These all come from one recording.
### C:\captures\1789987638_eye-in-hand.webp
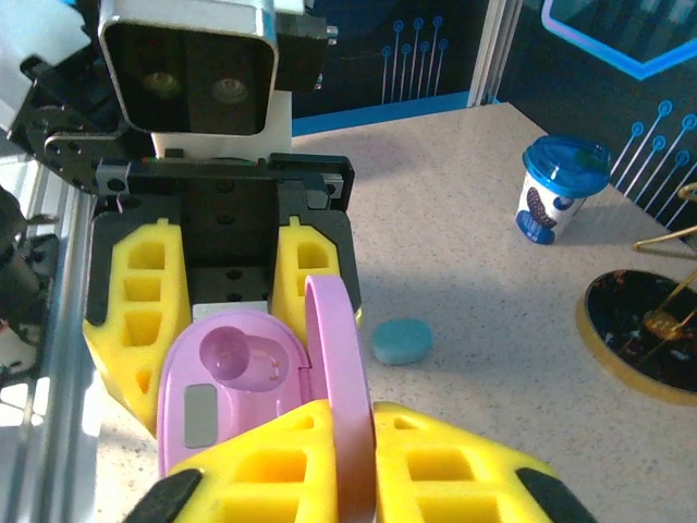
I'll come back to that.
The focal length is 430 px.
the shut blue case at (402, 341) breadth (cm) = 5.9
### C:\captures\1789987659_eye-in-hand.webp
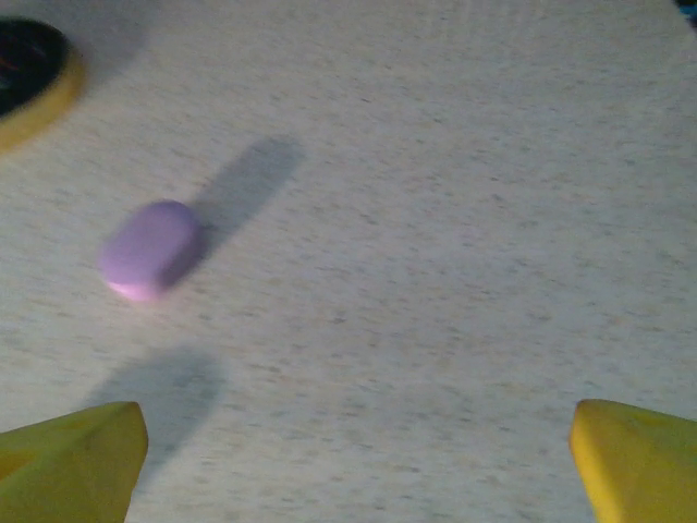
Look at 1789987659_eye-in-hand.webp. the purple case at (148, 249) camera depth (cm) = 22.6
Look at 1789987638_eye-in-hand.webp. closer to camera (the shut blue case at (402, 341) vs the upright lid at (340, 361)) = upright lid
